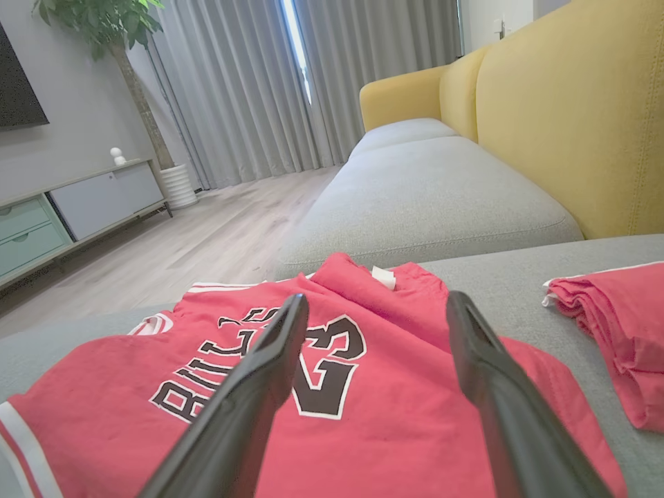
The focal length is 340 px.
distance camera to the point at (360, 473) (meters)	0.174
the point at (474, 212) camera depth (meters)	0.574
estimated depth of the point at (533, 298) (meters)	0.279
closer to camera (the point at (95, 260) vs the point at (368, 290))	point at (368, 290)
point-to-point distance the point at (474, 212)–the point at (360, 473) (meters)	0.499
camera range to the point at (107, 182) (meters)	2.498
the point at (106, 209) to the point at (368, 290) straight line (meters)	2.673
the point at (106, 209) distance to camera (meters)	2.456
